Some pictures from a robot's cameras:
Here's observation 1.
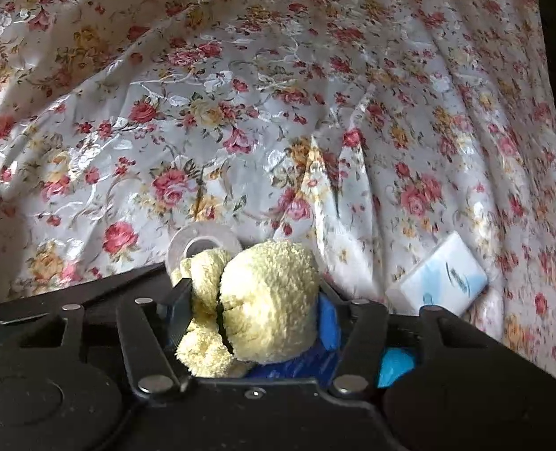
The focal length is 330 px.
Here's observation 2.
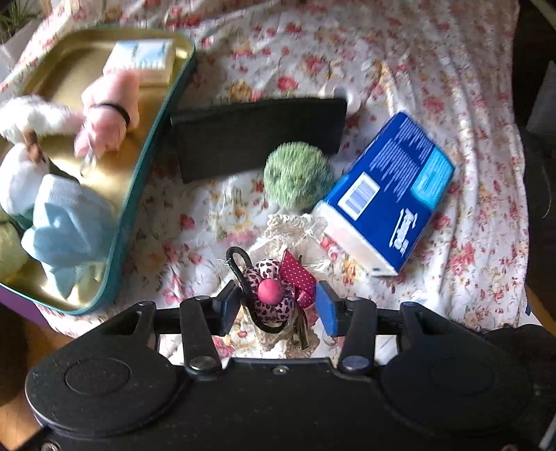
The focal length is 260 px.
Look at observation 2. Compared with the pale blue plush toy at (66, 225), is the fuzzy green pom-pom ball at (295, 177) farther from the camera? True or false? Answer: True
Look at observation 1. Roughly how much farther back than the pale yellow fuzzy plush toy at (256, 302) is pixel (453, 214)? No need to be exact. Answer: 16 centimetres
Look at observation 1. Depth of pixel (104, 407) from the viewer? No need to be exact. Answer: 5 centimetres
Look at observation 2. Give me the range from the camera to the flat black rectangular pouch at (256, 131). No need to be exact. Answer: 22 centimetres
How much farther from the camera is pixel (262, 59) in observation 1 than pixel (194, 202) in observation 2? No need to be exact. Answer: 8 centimetres
